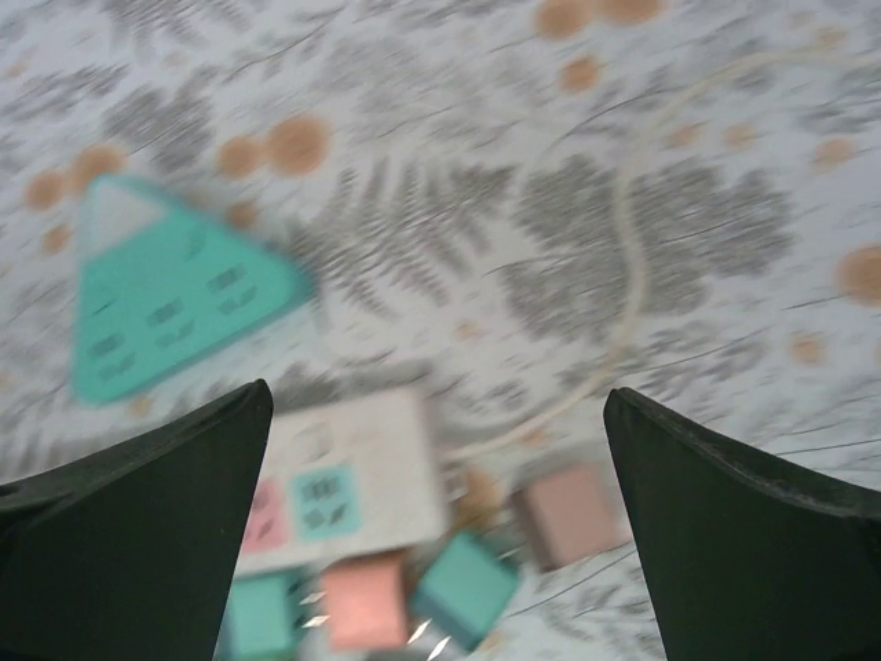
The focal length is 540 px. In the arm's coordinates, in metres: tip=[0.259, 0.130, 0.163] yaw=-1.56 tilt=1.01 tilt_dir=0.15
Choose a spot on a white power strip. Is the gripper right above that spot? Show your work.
White power strip: at (350, 485)
Going straight down, the gripper lands at: (500, 398)
Gap right in the picture ~ -0.074 m
Gap up in the picture ~ -0.044 m
Picture right, in the arm's axes = (cos(yaw), sin(yaw)) = (cos(-1.56), sin(-1.56)) = (0.011, -1.000)
Picture up, in the arm's axes = (-sin(yaw), cos(yaw)) = (1.000, 0.011)
Move = gap right * picture right + gap up * picture up = -0.074 * (0.011, -1.000) + (-0.044) * (1.000, 0.011) = (-0.045, 0.074) m
New position = tip + move = (0.259, 0.130) + (-0.045, 0.074) = (0.214, 0.204) m
Distance to move = sqrt((-0.045)**2 + 0.074**2) = 0.087 m
Lined up (within 0.02 m)? 0.087 >= 0.02, so no
